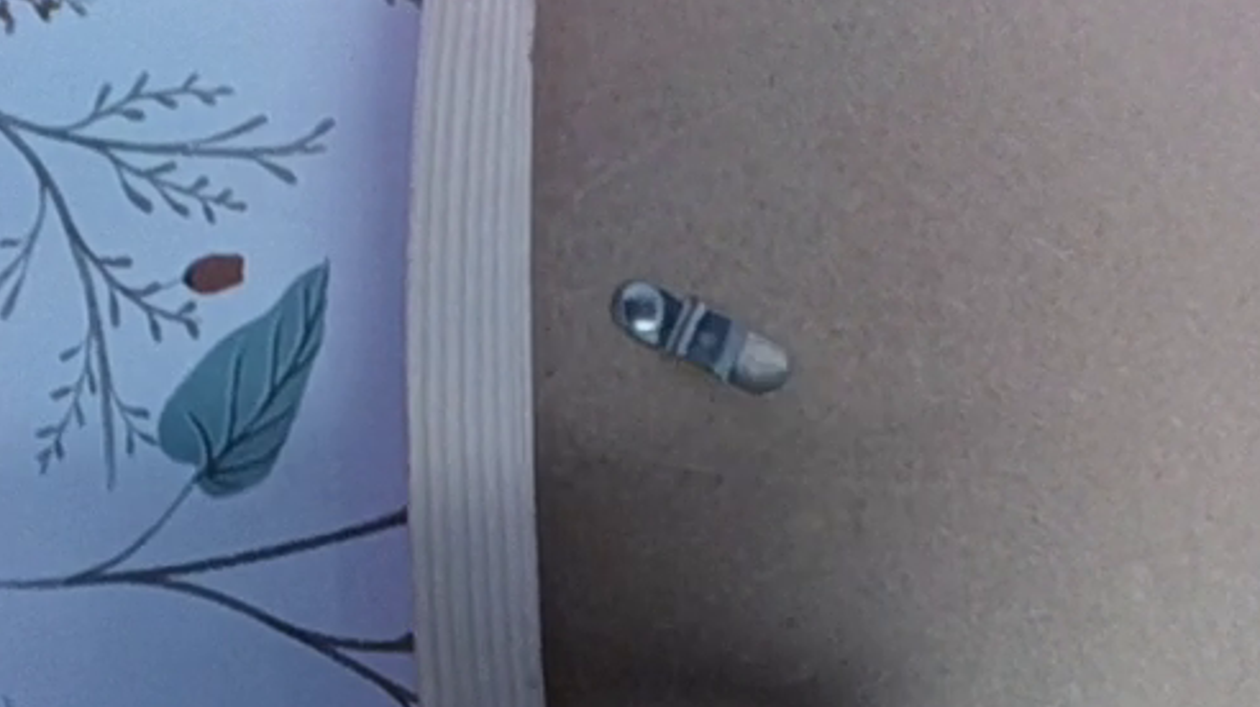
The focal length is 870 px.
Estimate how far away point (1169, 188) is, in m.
0.159
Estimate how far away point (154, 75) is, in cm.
9.9
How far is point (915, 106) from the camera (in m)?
0.140
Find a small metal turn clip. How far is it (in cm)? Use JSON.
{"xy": [700, 336], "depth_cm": 12.1}
